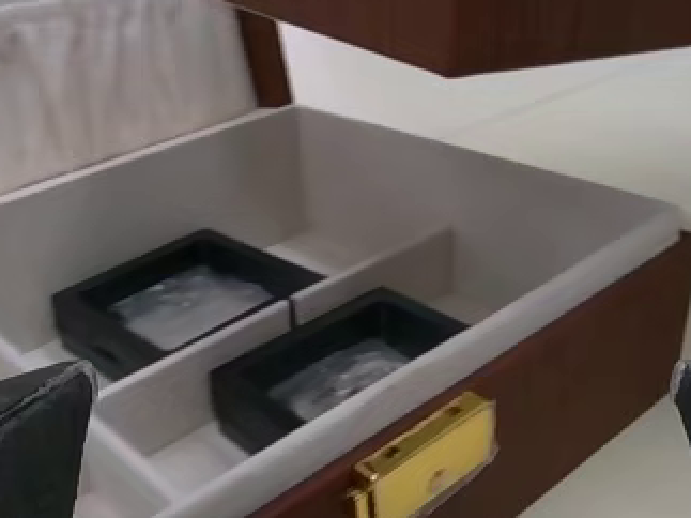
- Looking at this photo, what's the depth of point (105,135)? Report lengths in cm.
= 31.6
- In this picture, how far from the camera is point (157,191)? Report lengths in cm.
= 30.8
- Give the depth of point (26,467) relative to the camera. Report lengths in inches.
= 3.0
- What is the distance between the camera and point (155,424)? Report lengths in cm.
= 23.2
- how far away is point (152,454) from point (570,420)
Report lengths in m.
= 0.112
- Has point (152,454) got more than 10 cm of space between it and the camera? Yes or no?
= Yes.
